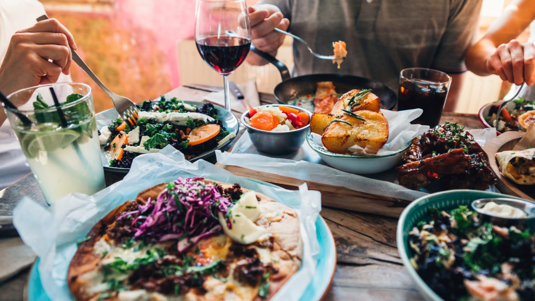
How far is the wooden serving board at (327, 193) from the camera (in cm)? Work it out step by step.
Edge pixels: (217, 165), (408, 204)
Actual size ~ 24.9 cm
Size in the image = sqrt((408 - 217)**2 + (204 - 165)**2) = 195 px
Focal length ~ 440 px
Distance = focal length * actual size / size in the image = 440 * 24.9 / 195 = 56.2 cm
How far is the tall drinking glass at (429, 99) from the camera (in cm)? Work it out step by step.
Edge pixels: (424, 68), (424, 125)
Actual size ~ 9.4 cm
Size in the image = 125 - 68 = 57 px
Distance = focal length * actual size / size in the image = 440 * 9.4 / 57 = 72.6 cm
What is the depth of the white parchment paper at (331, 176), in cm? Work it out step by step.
Edge pixels: (234, 146), (485, 142)
Actual size ~ 34.7 cm
Size in the image = sqrt((485 - 234)**2 + (146 - 142)**2) = 251 px
Distance = focal length * actual size / size in the image = 440 * 34.7 / 251 = 60.8 cm
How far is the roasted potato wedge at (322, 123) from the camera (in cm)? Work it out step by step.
Edge pixels: (310, 118), (334, 118)
Actual size ~ 3.5 cm
Size in the image = 334 - 310 = 24 px
Distance = focal length * actual size / size in the image = 440 * 3.5 / 24 = 64.2 cm
